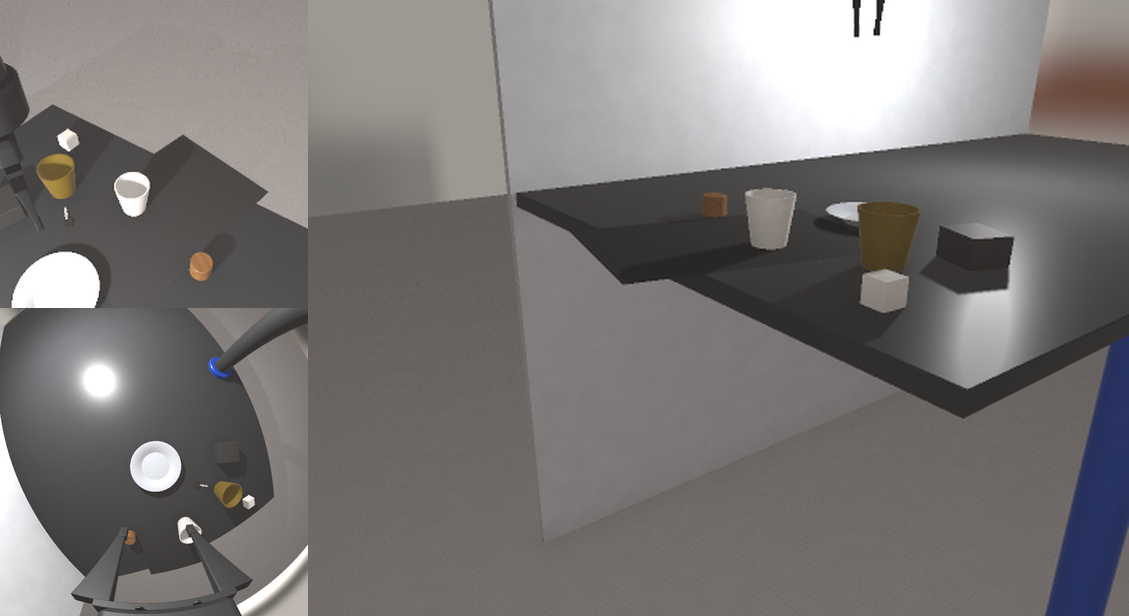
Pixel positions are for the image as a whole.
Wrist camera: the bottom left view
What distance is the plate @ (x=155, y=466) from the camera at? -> I'd say 43.6cm.
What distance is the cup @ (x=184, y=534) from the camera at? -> I'd say 44.1cm.
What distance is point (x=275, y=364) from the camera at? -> I'd say 123.9cm.
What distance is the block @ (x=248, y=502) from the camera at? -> I'd say 44.7cm.
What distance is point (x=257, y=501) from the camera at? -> I'd say 49.2cm.
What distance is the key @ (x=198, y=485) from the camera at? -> I'd say 45.5cm.
